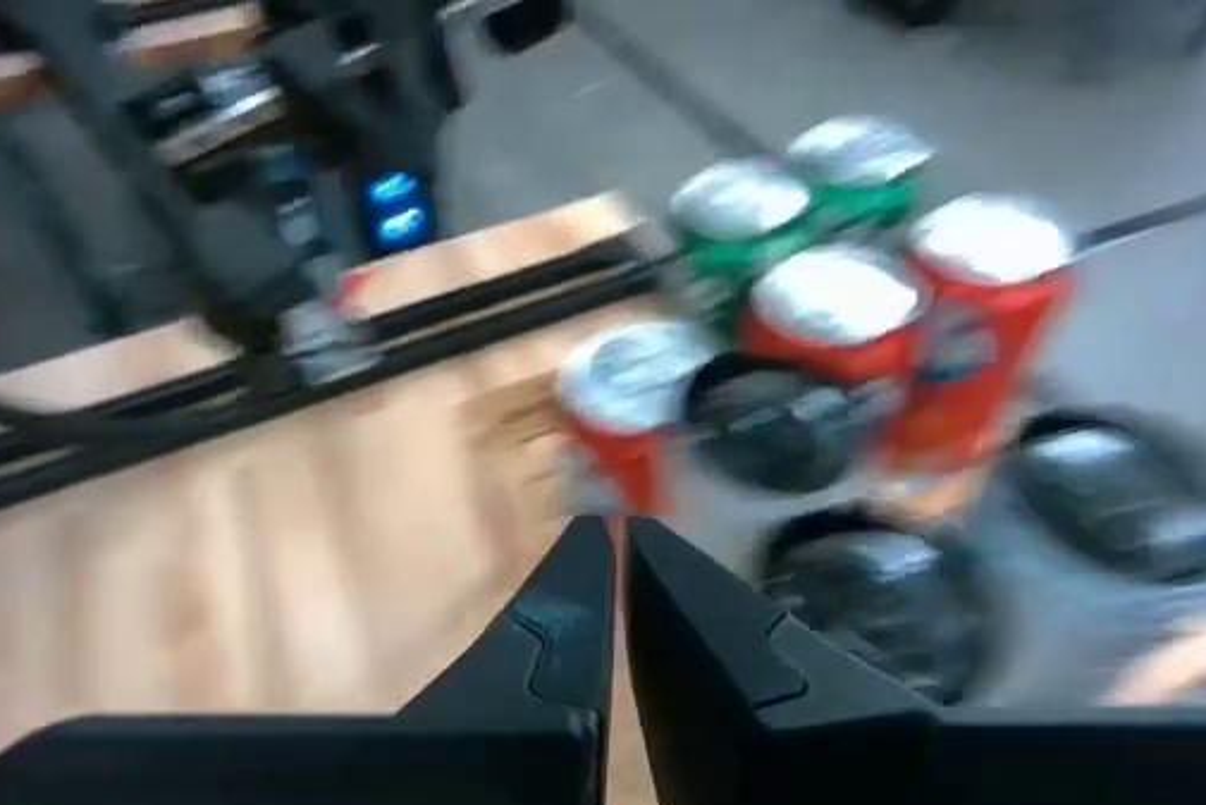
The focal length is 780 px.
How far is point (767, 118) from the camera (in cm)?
270.0
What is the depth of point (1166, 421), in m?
1.64
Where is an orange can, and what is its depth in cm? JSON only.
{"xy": [987, 247], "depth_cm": 30.7}
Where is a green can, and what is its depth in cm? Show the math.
Position in the image: (743, 206)
Endpoints: (678, 298), (782, 169)
Apparent size = sqrt((782 - 678)^2 + (298 - 169)^2) = 166 px
True size ≈ 7.4 cm
Depth = focal length * true size / apparent size = 780 * 7.4 / 166 = 34.8 cm
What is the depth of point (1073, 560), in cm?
17.5
